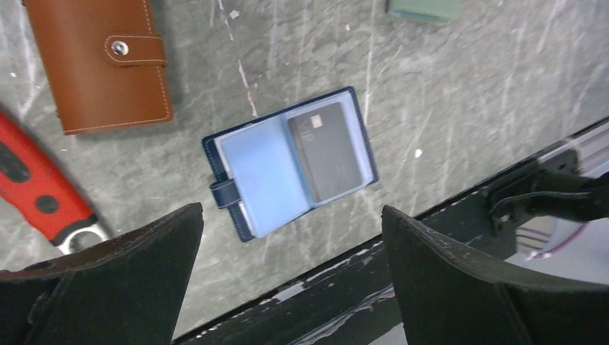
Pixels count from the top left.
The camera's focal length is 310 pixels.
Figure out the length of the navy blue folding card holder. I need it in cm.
16.1 centimetres
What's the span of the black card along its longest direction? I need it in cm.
8.4 centimetres
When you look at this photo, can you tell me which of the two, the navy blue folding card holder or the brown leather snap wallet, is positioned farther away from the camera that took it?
the navy blue folding card holder
